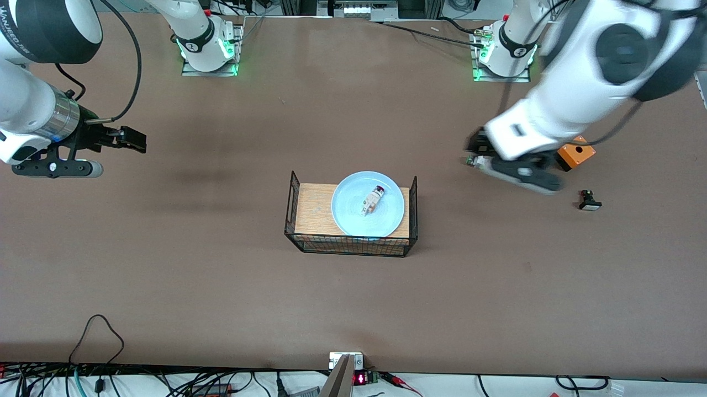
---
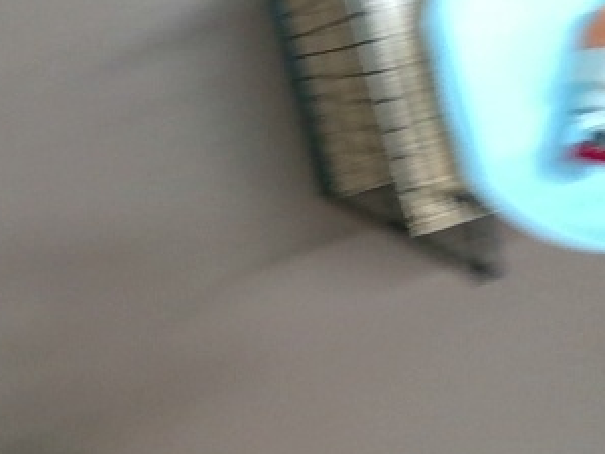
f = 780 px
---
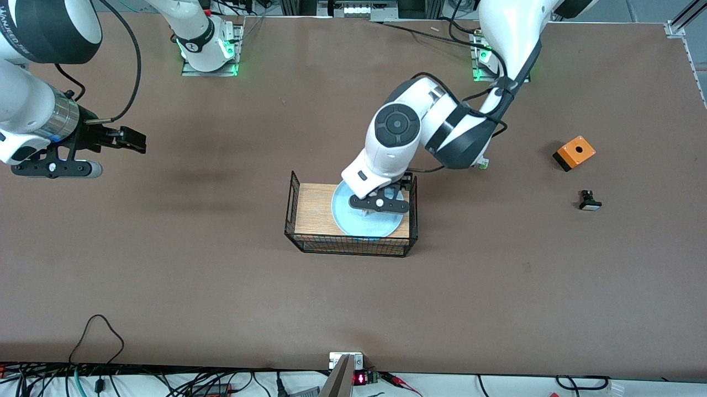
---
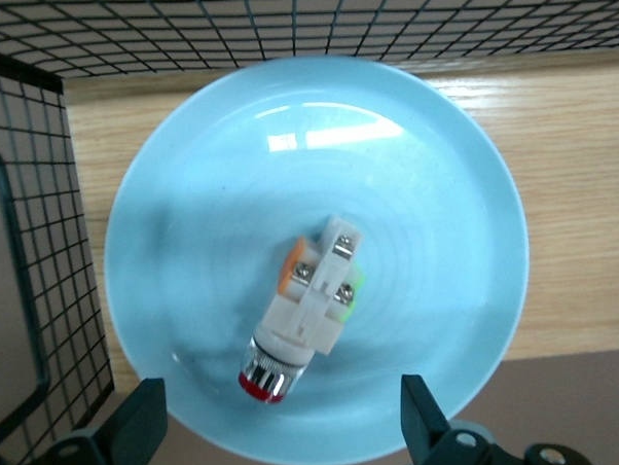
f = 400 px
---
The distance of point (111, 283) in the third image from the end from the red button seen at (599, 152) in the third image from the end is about 11.8 inches.
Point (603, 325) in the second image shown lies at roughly 22.8 inches from the camera.
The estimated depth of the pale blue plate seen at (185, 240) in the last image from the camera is 7.2 inches.
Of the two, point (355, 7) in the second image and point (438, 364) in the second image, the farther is point (438, 364) in the second image.
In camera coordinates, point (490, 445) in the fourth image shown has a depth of 4.0 inches.
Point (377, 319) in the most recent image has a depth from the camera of 7.9 inches.
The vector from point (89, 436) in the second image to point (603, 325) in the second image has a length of 14.4 inches.
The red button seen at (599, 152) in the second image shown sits 14.2 inches from the camera.
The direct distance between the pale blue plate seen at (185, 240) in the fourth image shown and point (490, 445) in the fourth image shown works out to 5.5 inches.
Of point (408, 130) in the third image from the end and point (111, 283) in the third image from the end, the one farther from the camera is point (111, 283) in the third image from the end.
